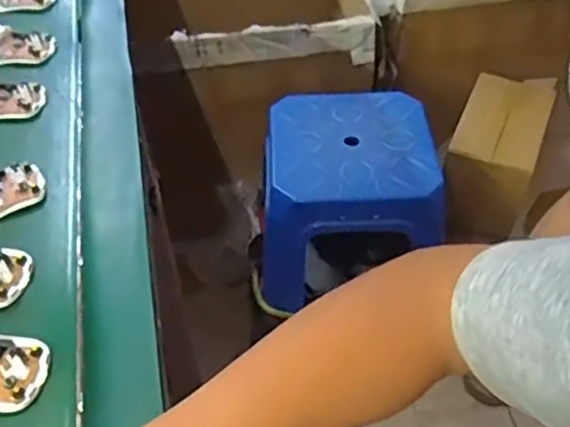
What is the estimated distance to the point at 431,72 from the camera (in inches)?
64.83

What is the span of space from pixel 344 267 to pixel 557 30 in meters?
0.751

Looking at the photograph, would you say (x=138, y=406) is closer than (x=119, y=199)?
Yes

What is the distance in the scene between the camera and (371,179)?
105.0cm

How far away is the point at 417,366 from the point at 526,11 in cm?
125.9

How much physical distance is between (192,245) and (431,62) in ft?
2.413

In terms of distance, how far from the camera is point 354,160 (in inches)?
42.48

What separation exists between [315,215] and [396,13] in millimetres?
546

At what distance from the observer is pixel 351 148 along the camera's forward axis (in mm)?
1098

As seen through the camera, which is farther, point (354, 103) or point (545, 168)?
point (545, 168)

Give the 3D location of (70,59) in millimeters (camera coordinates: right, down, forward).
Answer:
(-237, -170, 722)

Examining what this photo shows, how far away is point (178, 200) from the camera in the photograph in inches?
55.70

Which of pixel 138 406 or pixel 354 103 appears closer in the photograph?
pixel 138 406

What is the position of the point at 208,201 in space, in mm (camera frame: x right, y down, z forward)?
(-167, -26, 1438)

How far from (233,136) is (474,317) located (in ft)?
3.446

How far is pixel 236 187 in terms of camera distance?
1.430 m

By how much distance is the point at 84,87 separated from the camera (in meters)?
0.683

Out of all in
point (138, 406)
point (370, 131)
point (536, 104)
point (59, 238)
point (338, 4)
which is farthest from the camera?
point (338, 4)

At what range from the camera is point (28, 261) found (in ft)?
1.680

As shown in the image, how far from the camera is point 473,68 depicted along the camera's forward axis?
1606 mm

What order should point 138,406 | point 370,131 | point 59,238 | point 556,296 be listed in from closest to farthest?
point 556,296, point 138,406, point 59,238, point 370,131

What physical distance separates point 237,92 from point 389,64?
32.1 centimetres

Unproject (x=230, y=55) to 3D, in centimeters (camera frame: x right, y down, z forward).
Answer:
(-10.2, -29.8, 123.3)
